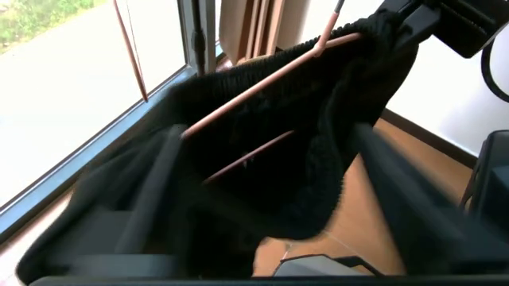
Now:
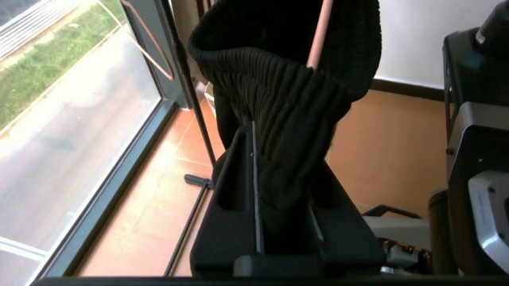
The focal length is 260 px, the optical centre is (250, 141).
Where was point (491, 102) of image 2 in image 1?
[503, 235]
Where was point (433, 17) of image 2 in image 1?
[498, 78]
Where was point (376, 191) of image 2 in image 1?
[360, 231]
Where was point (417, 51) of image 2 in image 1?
[464, 107]
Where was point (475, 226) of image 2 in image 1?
out of view
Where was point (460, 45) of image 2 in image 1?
[501, 148]
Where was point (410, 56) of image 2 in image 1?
[455, 109]
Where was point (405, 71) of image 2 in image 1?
[442, 122]
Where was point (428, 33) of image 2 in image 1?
[484, 93]
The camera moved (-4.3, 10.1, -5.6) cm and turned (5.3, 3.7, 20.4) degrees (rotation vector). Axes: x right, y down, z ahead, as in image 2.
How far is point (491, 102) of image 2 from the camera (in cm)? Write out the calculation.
Same point in image 1: (503, 235)
Lens distortion: small
Corrected for the turn = (503, 235) rotated by (-5.3, -3.7, -20.4) degrees = (497, 167)
Parallax in y = 167 - 102 = 65 px
Pixels from centre = 167 - 141 = 26 px
Depth = (focal length · move down - pixels from centre · move ahead) / parallax = (260 · 10.1 - 26 · (-5.6)) / 65 = (2626 - (-145.6)) / 65 = 2771.6 / 65 = 42.6 cm
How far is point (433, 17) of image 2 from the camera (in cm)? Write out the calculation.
Same point in image 1: (498, 78)
Lens distortion: small
Corrected for the turn = (498, 78) rotated by (-5.3, -3.7, -20.4) degrees = (432, 33)
Parallax in y = 33 - 17 = 16 px
Pixels from centre = 33 - 141 = -108 px
Depth = (focal length · move down - pixels from centre · move ahead) / parallax = (260 · 10.1 - (-108) · (-5.6)) / 16 = (2626 - 604.8) / 16 = 2021.2 / 16 = 126.3 cm
